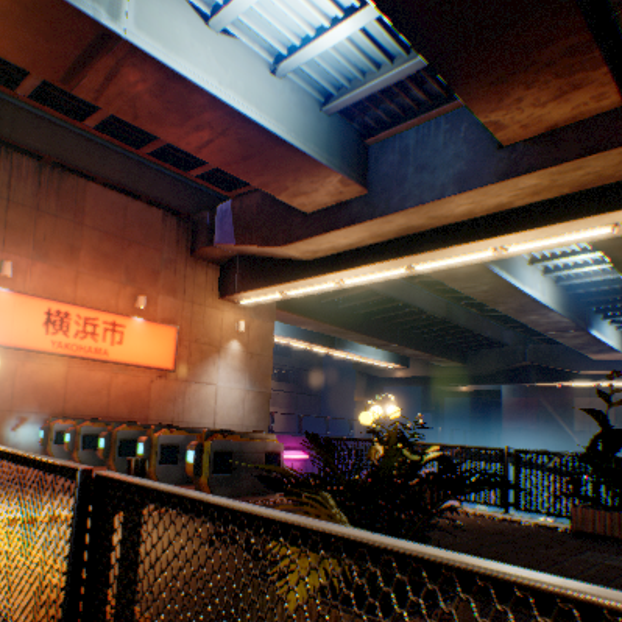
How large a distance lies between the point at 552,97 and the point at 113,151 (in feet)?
42.0

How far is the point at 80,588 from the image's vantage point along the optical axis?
6.02ft

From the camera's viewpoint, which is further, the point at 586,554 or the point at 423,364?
the point at 423,364

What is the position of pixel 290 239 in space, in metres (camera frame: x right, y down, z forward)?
(-0.72, -2.04, 15.39)

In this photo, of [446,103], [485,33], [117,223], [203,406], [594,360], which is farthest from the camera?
[594,360]

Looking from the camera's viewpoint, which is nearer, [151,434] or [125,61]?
[125,61]

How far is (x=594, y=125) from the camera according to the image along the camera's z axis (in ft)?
35.4

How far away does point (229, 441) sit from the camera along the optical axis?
9022 millimetres

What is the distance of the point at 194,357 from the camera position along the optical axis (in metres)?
18.2

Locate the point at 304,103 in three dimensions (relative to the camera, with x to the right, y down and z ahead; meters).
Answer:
(-0.27, -4.66, 12.29)

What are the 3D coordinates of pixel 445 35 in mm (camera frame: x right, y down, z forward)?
(1989, -4229, 8849)

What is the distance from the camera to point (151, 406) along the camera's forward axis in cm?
1647

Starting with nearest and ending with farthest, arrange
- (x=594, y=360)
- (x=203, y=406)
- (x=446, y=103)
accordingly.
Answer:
(x=446, y=103) → (x=203, y=406) → (x=594, y=360)

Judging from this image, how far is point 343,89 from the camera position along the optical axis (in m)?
12.5

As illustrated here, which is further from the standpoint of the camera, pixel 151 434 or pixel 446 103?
pixel 446 103

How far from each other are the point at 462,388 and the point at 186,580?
199 ft

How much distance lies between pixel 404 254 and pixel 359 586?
12248mm

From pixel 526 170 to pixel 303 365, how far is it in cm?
5110

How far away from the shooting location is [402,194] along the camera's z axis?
13190mm

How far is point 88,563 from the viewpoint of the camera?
173cm

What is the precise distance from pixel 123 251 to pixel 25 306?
3970 millimetres

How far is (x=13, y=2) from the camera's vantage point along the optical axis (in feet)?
25.7

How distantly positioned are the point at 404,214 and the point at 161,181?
30.9ft
